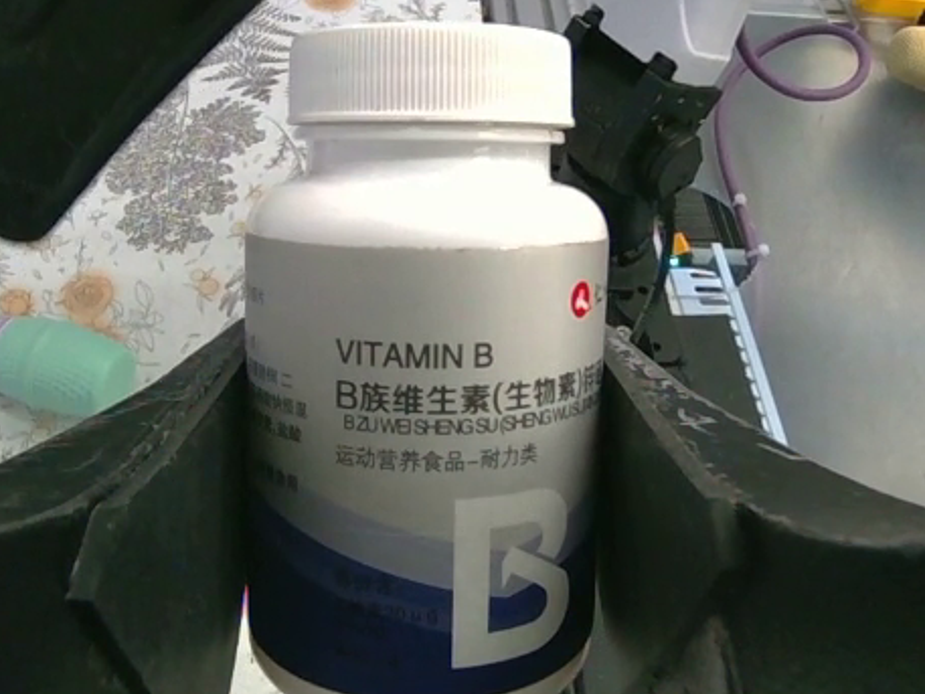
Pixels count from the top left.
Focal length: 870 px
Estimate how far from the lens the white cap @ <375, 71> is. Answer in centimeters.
Approx. 10.3 centimeters
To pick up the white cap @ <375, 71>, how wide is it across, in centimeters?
Approx. 1.2 centimeters
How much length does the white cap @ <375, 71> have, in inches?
Approx. 1.4 inches
